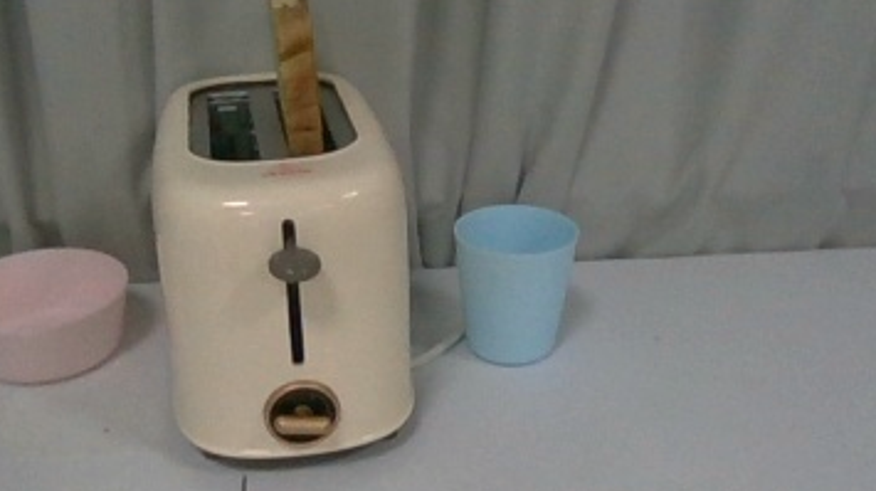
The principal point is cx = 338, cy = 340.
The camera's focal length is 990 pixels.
Q1. Suppose the camera sits at the origin with axes x forward, y right, z down. Where, in centimeters, is the cream toaster?
A1. (46.9, -2.8, -4.6)

